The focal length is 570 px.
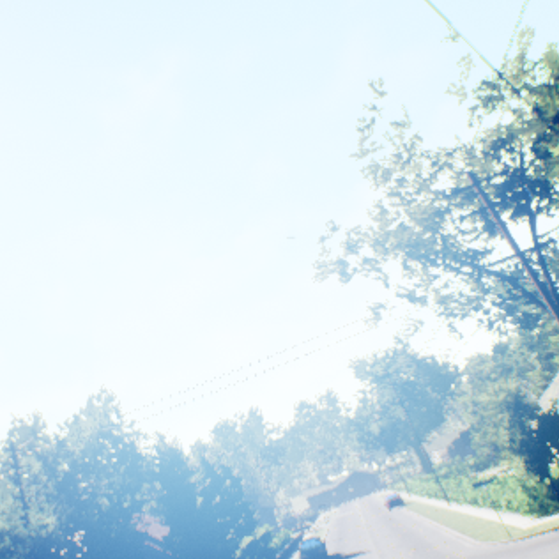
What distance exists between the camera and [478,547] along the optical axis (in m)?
26.8

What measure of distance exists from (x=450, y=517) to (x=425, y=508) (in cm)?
1378

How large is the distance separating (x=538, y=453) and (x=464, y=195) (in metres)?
13.2

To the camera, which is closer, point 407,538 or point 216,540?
point 216,540

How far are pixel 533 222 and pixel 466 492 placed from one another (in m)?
20.9

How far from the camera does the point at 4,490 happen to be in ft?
100

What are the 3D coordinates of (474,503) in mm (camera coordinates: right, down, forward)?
(12821, 15435, 40936)

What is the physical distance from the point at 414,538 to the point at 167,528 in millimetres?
18553

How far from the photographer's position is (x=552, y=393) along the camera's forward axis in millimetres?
53305

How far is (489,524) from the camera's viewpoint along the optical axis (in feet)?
105

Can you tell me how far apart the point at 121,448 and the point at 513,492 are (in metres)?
22.6

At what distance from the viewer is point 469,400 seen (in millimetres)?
82379

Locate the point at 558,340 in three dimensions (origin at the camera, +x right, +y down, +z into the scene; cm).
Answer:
(3672, 862, 8422)

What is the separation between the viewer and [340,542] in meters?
50.6

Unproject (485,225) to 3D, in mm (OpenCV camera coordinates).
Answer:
(11312, -2978, 34912)

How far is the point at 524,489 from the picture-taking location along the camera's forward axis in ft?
104

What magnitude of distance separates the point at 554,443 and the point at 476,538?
6323 mm

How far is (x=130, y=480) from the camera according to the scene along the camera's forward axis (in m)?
36.0

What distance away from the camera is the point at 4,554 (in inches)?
1132
